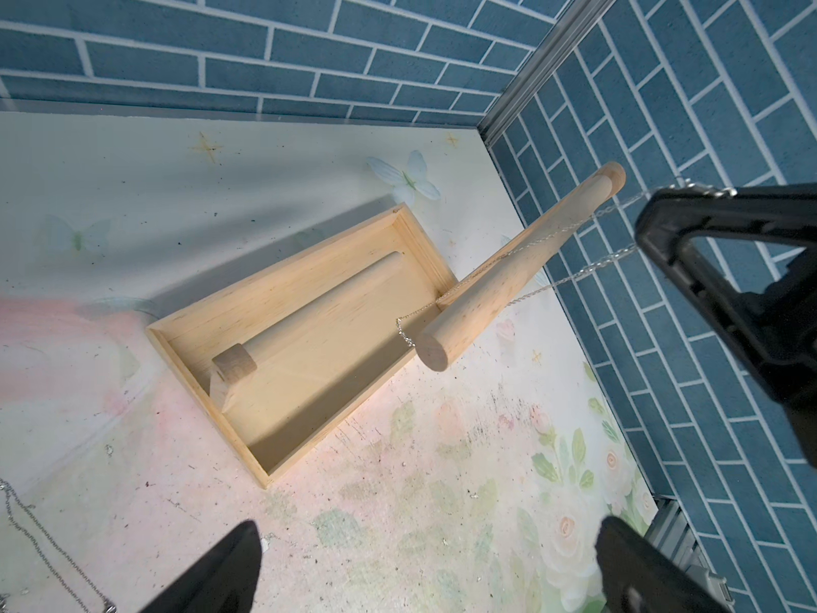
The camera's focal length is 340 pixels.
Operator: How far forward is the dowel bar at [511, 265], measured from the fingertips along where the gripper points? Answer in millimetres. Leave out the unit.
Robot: 107
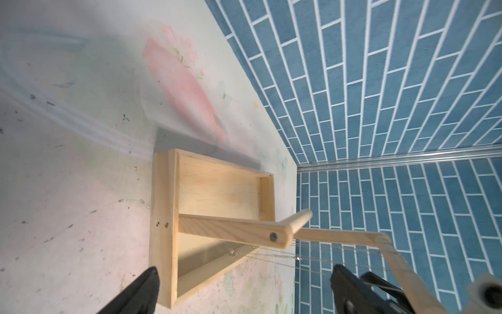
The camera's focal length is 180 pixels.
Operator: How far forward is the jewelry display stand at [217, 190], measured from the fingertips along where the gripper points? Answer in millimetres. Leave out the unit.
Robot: 191
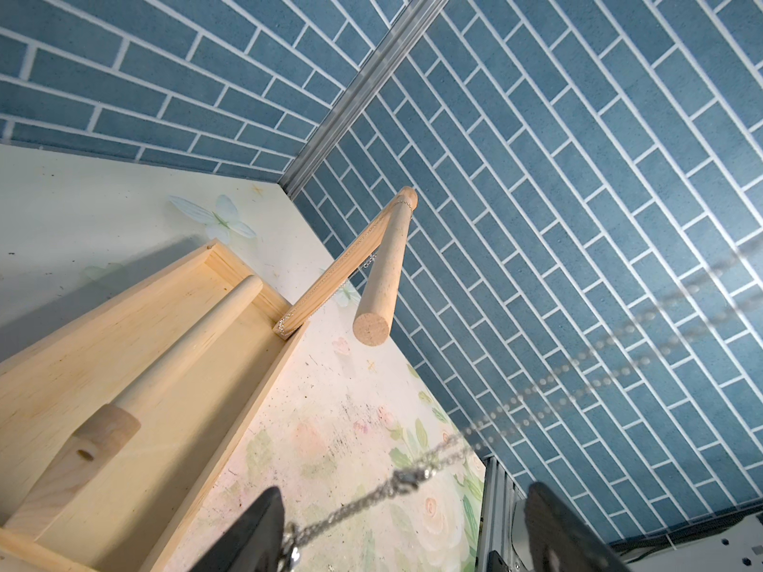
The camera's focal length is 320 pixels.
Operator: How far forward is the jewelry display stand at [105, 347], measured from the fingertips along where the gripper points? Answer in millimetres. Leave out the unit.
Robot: 170
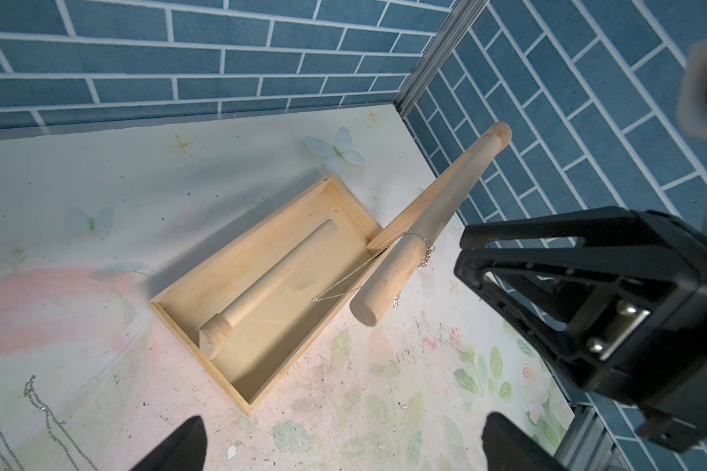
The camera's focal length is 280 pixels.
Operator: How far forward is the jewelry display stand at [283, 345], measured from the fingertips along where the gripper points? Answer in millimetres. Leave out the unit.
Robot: 210
